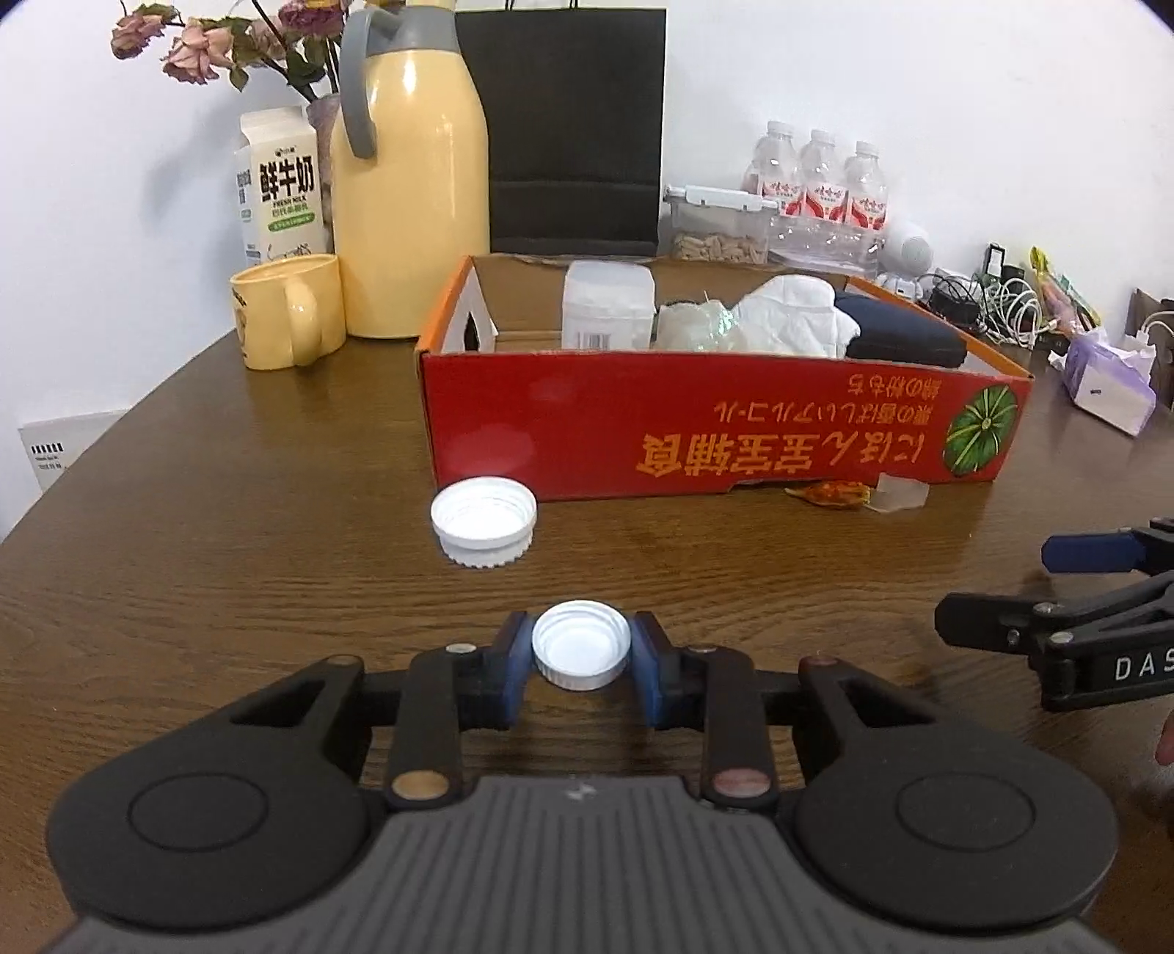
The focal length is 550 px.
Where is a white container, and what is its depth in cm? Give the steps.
Location: (609, 299)
Edge pixels: (562, 304), (655, 307)
Apparent size = sqrt((655 - 562)^2 + (307 - 304)^2) = 93 px
True size: about 4.3 cm
Distance = focal length * true size / apparent size = 550 * 4.3 / 93 = 25.4 cm
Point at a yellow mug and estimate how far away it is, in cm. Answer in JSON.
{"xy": [287, 303], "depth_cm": 33.2}
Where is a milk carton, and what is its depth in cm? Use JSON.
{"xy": [279, 190], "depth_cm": 41.0}
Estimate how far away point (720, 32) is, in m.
0.478
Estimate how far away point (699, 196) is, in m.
0.481
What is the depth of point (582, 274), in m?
0.255
